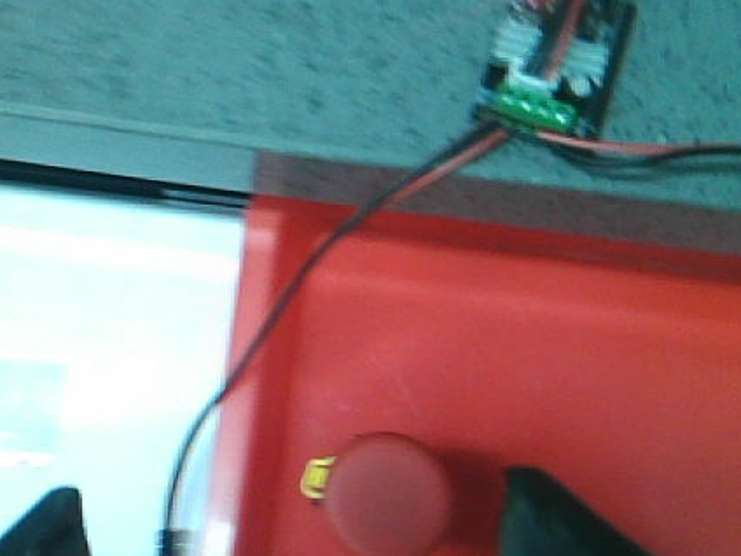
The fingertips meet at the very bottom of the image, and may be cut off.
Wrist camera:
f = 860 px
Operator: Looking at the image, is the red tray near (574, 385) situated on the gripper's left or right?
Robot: Right
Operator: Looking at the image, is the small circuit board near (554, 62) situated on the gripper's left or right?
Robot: Right
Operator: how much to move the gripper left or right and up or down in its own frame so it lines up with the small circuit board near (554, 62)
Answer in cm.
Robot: 6.9 cm to the right, then 5.2 cm up
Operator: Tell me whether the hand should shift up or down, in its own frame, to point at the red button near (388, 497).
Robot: Down
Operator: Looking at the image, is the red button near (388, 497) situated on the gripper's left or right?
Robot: Right
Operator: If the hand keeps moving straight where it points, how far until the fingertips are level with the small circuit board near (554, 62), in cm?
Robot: 14.6 cm
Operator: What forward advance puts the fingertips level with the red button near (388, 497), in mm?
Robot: 111 mm
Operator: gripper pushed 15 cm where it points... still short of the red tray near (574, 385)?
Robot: Yes
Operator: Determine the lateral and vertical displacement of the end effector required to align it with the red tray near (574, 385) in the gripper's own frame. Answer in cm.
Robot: 10.3 cm to the right, then 6.8 cm down
